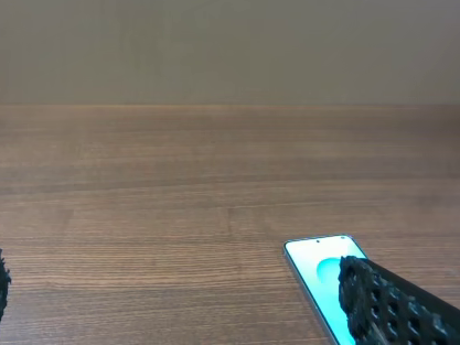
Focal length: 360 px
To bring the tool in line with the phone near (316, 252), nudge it right.
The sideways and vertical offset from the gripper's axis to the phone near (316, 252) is 12.2 cm right and 15.4 cm down.
